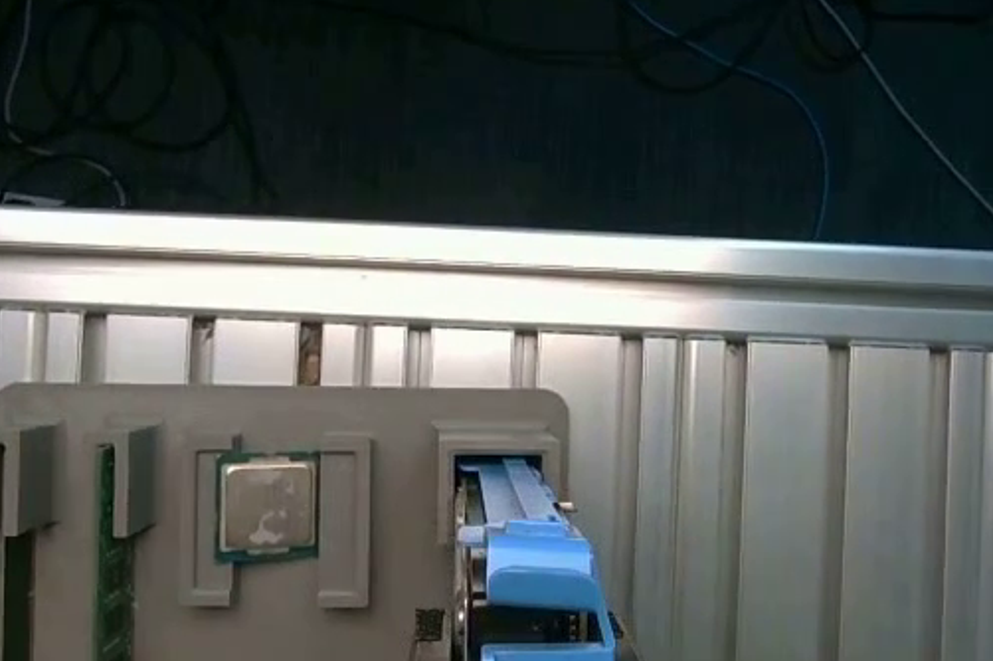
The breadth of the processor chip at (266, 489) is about 32 millimetres.
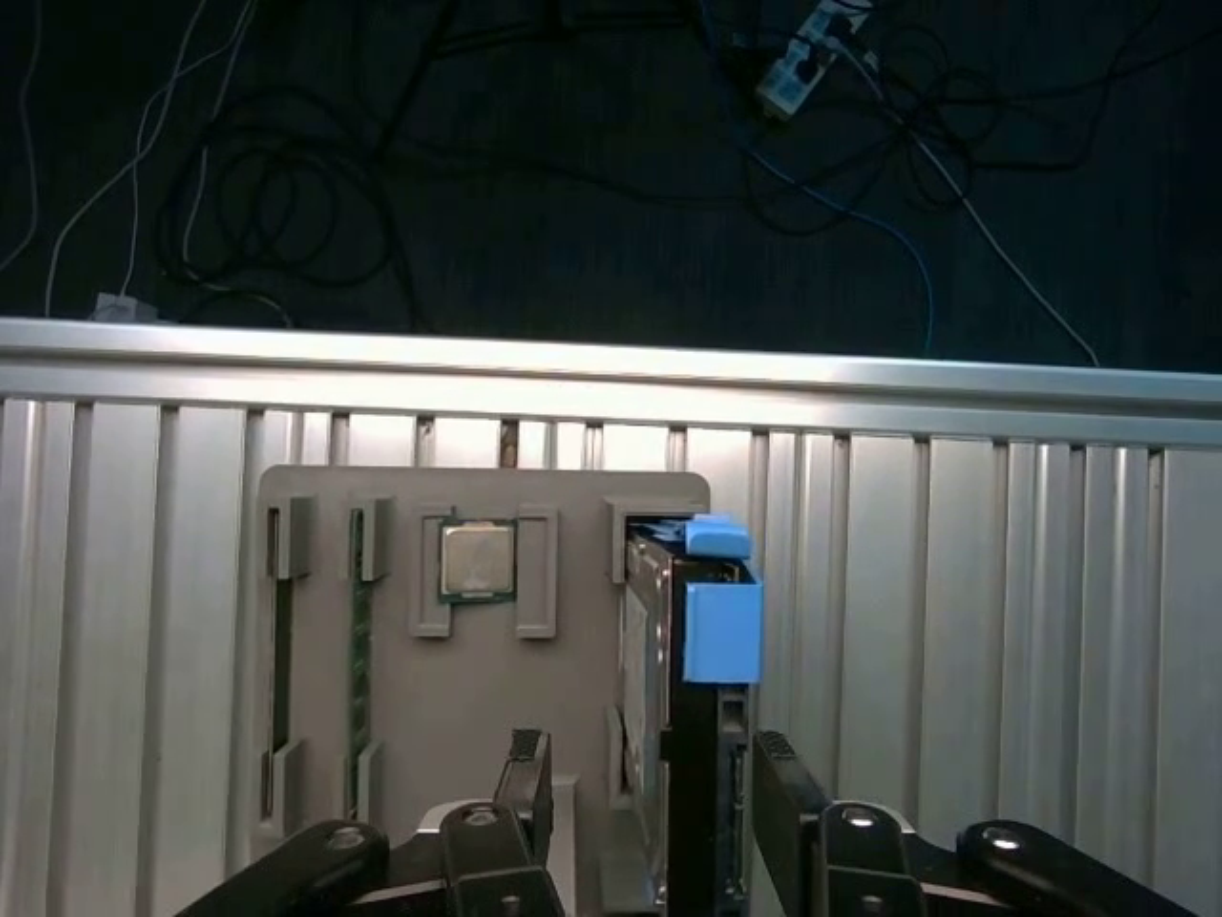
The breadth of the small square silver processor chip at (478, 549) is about 32 millimetres.
